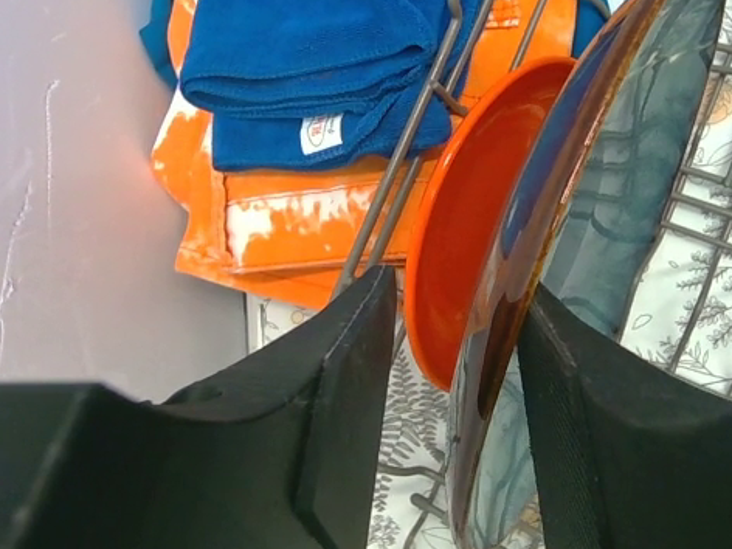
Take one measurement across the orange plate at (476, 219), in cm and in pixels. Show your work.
True size ≈ 11.2 cm
Edge pixels: (413, 354), (524, 64)
Apparent size = sqrt((524 - 413)^2 + (354 - 64)^2) = 311 px
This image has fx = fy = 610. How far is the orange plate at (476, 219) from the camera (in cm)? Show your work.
Depth = focal length * true size / apparent size = 610 * 11.2 / 311 = 22.0 cm
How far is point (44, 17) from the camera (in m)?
0.32
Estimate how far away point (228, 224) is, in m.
0.33
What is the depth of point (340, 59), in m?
0.30
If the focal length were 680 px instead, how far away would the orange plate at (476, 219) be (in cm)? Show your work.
Depth = focal length * true size / apparent size = 680 * 11.2 / 311 = 24.5 cm
